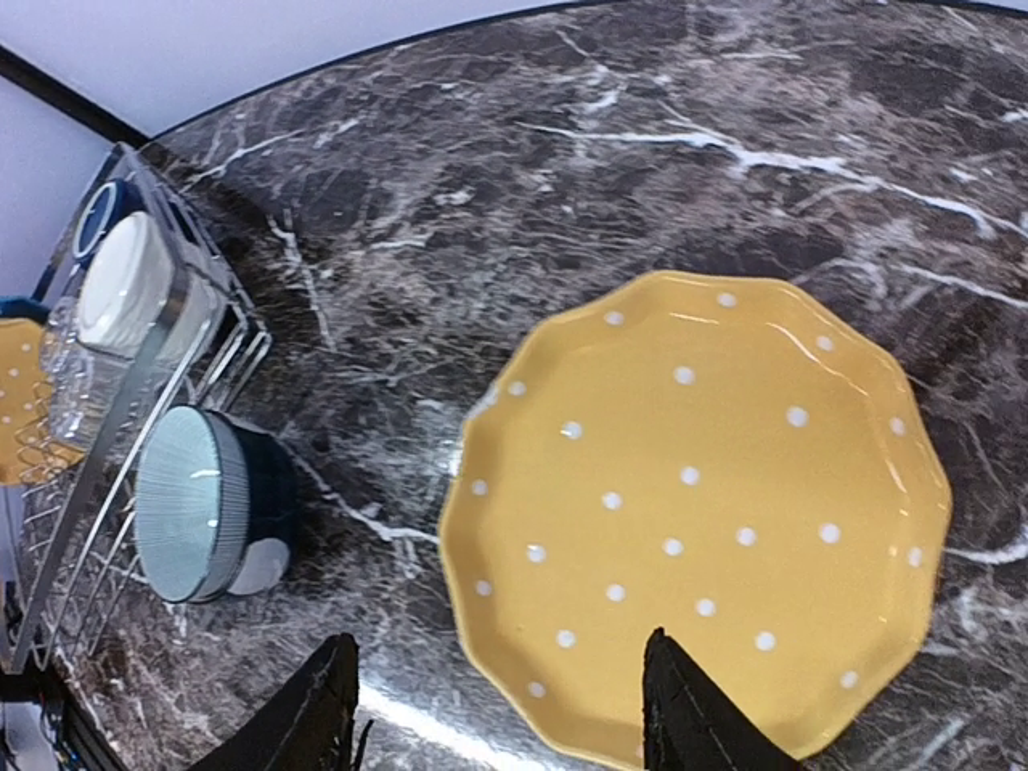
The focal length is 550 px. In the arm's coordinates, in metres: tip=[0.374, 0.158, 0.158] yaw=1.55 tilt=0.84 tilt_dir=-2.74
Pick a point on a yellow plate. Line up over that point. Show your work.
Yellow plate: at (697, 461)
Going straight down, the gripper lands at: (633, 605)
Offset right in the picture ≈ 0.028 m
Offset up in the picture ≈ 0.054 m
Picture right, in the arm's axes = (cos(yaw), sin(yaw)) = (cos(1.55), sin(1.55)) = (0.021, 1.000)
Picture up, in the arm's axes = (-sin(yaw), cos(yaw)) = (-1.000, 0.021)
Move = offset right × picture right + offset up × picture up = 0.028 × (0.021, 1.000) + 0.054 × (-1.000, 0.021) = (-0.053, 0.029) m
New position = tip + move = (0.374, 0.158) + (-0.053, 0.029) = (0.321, 0.187) m
Length of the move = √((-0.053)² + 0.029²) = 0.060 m
Already lined up (within 0.02 m)? 0.060 ≥ 0.02, so no
